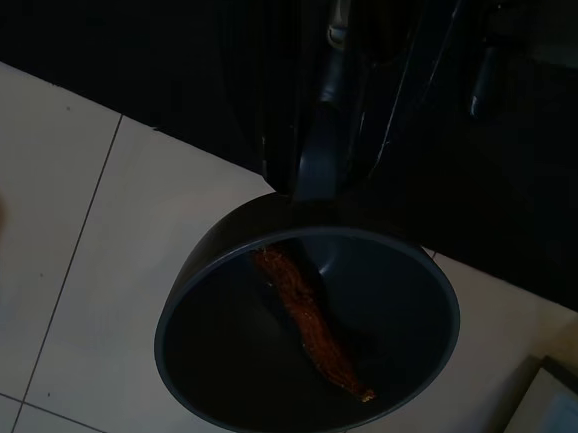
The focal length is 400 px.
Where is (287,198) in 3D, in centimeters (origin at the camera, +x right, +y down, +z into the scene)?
(0.0, -0.5, 10.4)

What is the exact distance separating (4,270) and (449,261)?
0.795 metres

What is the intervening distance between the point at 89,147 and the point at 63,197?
9.8 cm

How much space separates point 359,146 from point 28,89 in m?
0.713

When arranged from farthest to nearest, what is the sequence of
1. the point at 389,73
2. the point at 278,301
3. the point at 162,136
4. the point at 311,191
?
the point at 162,136 > the point at 278,301 > the point at 311,191 > the point at 389,73

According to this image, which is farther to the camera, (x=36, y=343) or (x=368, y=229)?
(x=36, y=343)

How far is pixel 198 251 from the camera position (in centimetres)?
12.2

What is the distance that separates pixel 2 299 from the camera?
680 mm

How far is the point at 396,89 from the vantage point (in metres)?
0.072

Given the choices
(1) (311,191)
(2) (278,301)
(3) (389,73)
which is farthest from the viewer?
(2) (278,301)

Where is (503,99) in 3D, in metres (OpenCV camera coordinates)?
(0.349, -0.190, 0.657)

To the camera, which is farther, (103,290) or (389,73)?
(103,290)

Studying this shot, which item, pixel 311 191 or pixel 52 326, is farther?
pixel 52 326

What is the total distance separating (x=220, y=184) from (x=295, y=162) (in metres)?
0.592

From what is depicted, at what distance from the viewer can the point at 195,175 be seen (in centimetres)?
66.2

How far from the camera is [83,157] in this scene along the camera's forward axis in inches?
25.47

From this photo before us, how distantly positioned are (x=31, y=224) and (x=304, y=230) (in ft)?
2.367

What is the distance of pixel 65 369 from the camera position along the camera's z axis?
0.707m

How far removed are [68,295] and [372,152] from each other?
0.744 m

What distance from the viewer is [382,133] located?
81 mm

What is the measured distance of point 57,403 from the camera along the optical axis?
716mm

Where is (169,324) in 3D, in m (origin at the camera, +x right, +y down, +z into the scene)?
(-0.042, 0.038, 0.137)

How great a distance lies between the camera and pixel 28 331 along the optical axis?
0.692m
